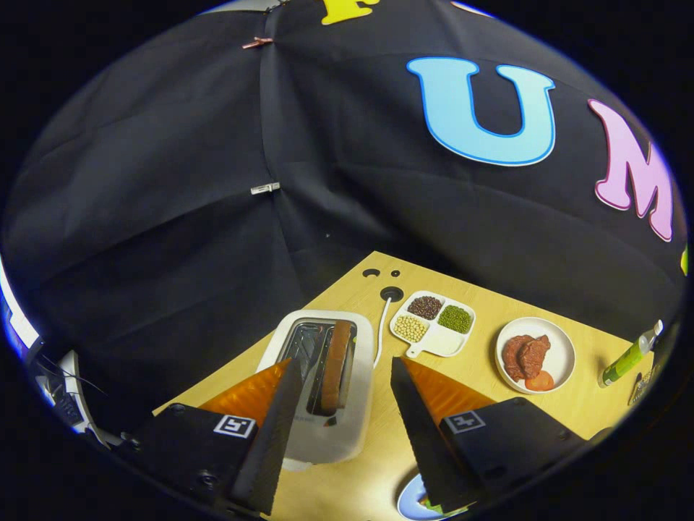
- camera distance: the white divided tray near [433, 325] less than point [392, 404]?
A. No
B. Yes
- A
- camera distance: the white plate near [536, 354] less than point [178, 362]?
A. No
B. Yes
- B
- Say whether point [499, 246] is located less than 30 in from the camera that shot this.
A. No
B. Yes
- B
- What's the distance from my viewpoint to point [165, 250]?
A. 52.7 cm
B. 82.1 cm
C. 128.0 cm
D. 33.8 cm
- A
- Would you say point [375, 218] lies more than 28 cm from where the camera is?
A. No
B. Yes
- B
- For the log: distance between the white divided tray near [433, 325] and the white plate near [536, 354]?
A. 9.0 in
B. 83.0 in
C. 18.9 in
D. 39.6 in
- A
